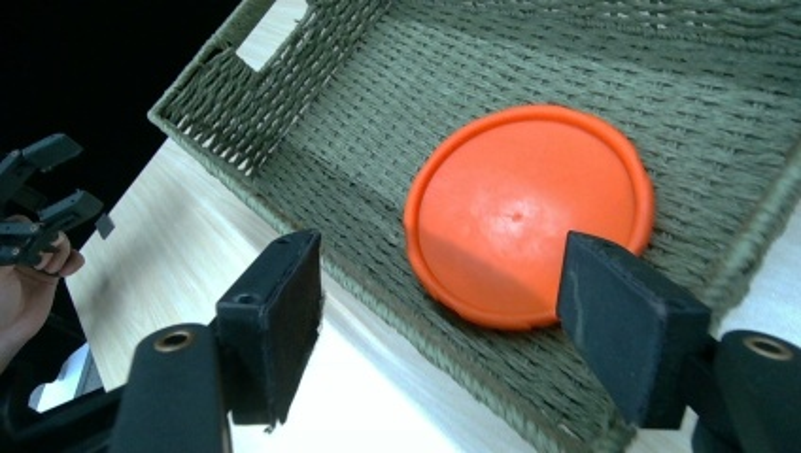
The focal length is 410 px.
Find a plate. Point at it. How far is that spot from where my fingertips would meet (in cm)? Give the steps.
Where the fingertips would meet: at (432, 250), depth ≈ 11.2 cm
Plate: at (528, 214), depth ≈ 25.5 cm
Forward = object depth − fingertip depth = 25.5 − 11.2 = 14.3 cm
Right of the fingertips ≈ 7.1 cm
Down from the fingertips ≈ -1.4 cm
Total distance = √(forward² + right² + down²) = √(14.3² + 7.1² + (-1.4)²) = 16.0 cm
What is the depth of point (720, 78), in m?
0.247
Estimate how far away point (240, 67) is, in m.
0.361
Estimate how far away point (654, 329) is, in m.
0.068
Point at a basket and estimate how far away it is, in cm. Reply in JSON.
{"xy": [284, 114], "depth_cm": 41.2}
